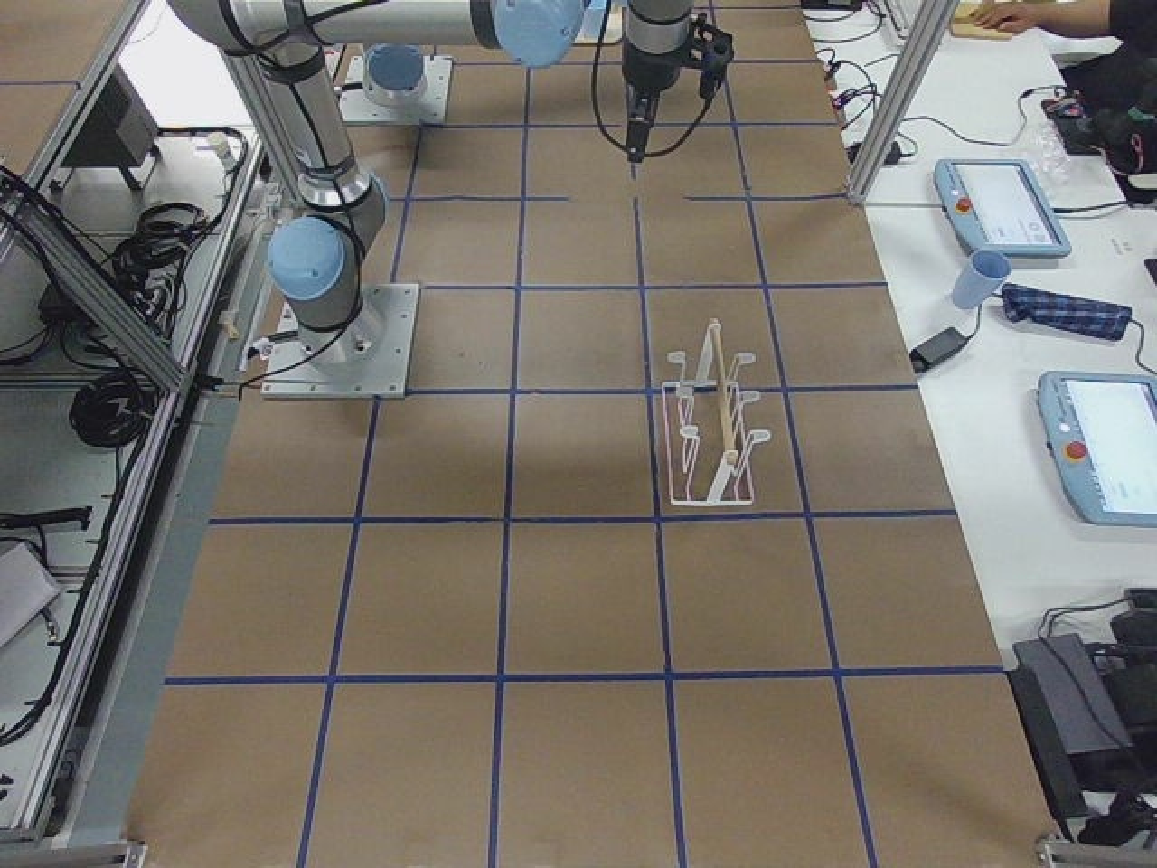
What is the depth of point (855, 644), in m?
0.96
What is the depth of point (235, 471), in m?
1.11
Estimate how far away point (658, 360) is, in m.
1.21
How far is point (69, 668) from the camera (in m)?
1.57
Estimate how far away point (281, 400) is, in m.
1.17
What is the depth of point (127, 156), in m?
2.25
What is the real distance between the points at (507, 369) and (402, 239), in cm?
39.3
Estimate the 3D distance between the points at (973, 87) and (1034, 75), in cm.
18.6
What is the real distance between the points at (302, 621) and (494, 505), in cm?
32.8
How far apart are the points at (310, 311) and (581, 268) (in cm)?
51.6
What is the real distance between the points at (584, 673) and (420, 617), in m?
0.26
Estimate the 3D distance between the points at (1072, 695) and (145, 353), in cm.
216.7
